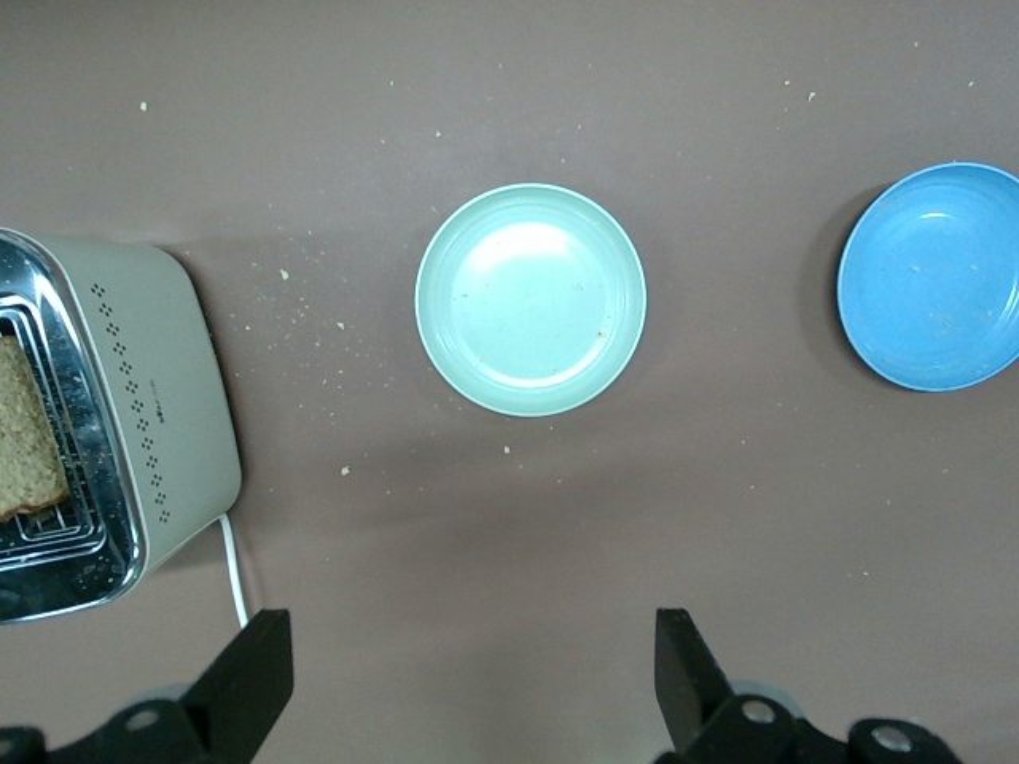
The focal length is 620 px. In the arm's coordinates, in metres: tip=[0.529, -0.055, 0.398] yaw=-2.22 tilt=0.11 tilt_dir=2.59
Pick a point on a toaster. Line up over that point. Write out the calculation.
Toaster: pixel (104, 317)
Spot straight below the gripper: (498, 373)
Gap right in the image ≈ -0.251 m
Gap up in the image ≈ 0.067 m
Image right, in the arm's axes = (cos(yaw), sin(yaw)) = (cos(-2.22), sin(-2.22)) = (-0.605, -0.797)
Image up, in the arm's axes = (-sin(yaw), cos(yaw)) = (0.797, -0.605)
Move = gap right × image right + gap up × image up = -0.251 × (-0.605, -0.797) + 0.067 × (0.797, -0.605) = (0.205, 0.160) m
Goal = tip + move = (0.529, -0.055) + (0.205, 0.160) = (0.734, 0.105) m
Length of the move = √(0.205² + 0.160²) = 0.260 m
Lined up before moving (within 0.02 m)? 0.260 ≥ 0.02, so no
